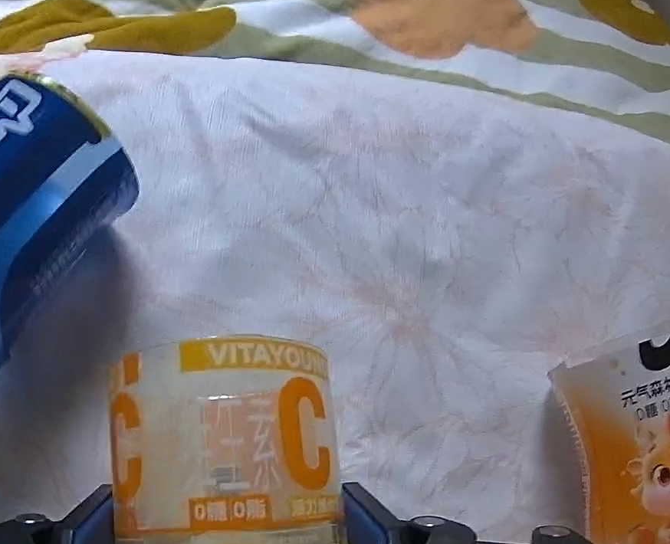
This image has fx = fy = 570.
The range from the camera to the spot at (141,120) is 8.5 inches.
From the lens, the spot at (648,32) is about 27.3 inches away.
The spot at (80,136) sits 5.7 inches from the camera.
